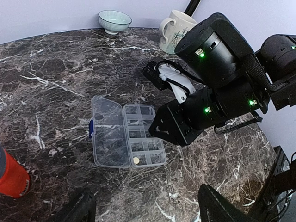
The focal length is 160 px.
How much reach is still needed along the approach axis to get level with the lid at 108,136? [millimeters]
About 177 mm along the axis.

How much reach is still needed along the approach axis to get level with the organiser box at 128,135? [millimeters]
About 191 mm along the axis.

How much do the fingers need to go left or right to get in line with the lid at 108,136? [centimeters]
It's 6.8 cm left.

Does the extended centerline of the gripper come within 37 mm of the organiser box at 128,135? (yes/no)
no

